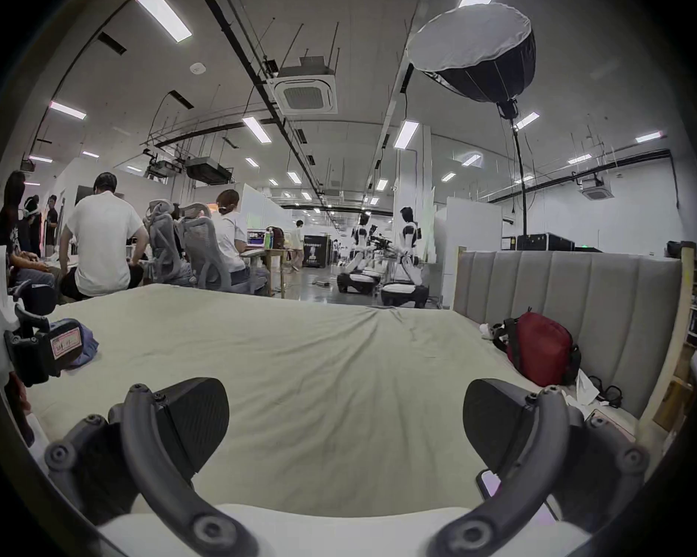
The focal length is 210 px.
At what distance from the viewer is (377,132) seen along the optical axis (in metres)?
5.748

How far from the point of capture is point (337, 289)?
431.7cm

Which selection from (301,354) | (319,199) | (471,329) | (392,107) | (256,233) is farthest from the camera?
(319,199)

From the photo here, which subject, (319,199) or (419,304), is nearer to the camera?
(419,304)

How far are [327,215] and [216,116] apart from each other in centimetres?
539.8

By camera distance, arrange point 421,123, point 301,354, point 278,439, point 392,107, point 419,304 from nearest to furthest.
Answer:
1. point 278,439
2. point 301,354
3. point 419,304
4. point 392,107
5. point 421,123

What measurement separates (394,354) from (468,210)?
3119 mm

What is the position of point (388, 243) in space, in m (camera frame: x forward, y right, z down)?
(2.966, 0.572, -0.502)

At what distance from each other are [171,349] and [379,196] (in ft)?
26.646

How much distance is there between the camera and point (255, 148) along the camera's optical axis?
250.79 inches

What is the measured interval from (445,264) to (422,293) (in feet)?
1.921

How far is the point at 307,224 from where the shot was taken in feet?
26.110

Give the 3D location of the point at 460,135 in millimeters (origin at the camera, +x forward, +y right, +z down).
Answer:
(5159, 3597, -4604)

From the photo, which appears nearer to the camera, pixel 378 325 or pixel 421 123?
pixel 378 325

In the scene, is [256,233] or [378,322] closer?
[378,322]

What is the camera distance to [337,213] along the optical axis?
7892mm

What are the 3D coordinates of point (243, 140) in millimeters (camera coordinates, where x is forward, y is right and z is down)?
(5968, -3793, -4990)

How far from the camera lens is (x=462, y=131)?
16.196 ft

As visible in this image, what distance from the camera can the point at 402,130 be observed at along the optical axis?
3571 mm

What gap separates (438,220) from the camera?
3509 mm

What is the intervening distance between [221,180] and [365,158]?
5.318 metres

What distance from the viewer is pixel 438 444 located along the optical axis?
0.806 feet

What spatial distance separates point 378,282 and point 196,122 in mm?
7603
